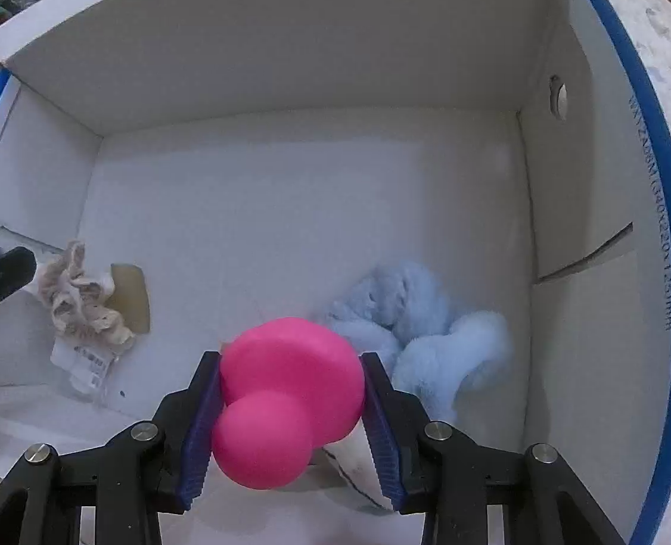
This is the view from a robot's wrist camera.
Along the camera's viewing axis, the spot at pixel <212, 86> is 20.1cm out.
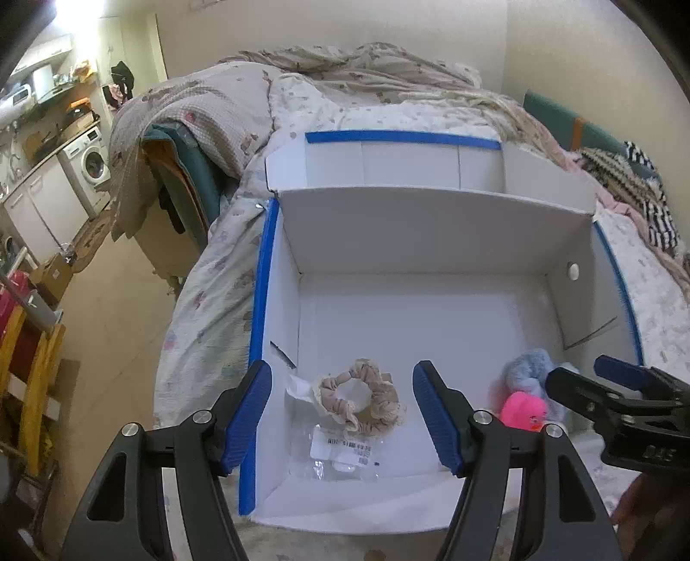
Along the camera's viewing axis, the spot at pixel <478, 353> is 24.9cm out.
